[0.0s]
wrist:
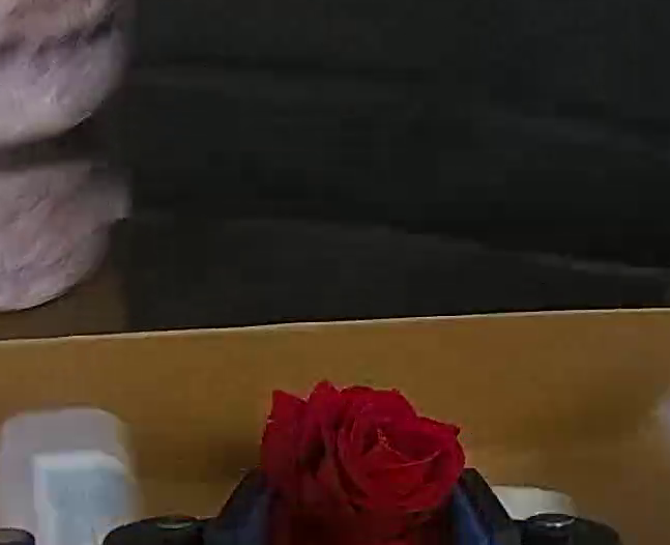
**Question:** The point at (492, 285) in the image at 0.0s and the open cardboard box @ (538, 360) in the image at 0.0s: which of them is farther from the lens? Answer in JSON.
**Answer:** {"value": "point at (492, 285) in the image at 0.0s"}

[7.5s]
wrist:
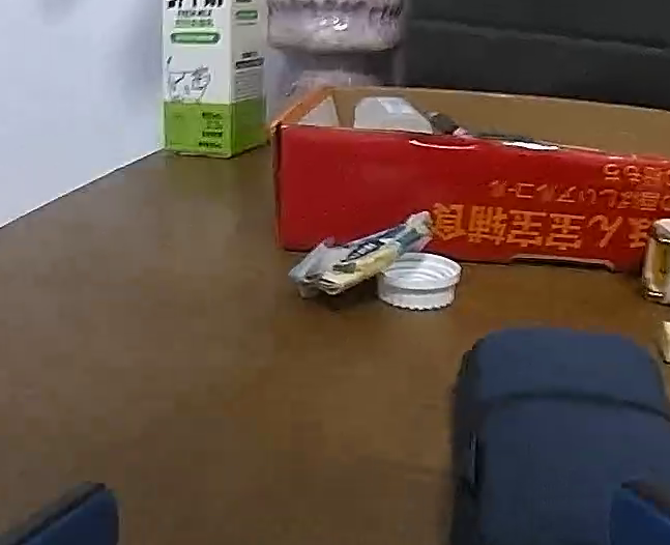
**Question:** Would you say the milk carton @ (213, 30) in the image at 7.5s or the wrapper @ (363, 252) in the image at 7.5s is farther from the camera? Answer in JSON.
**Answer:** {"value": "milk carton"}

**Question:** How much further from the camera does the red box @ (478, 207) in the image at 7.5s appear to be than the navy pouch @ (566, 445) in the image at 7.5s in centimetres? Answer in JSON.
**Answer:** {"value_cm": 21.7}

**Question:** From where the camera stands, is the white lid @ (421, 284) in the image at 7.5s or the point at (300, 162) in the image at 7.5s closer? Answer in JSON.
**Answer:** {"value": "white lid @ (421, 284) in the image at 7.5s"}

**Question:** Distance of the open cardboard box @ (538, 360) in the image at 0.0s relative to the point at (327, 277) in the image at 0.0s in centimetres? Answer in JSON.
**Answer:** {"value_cm": 10.6}

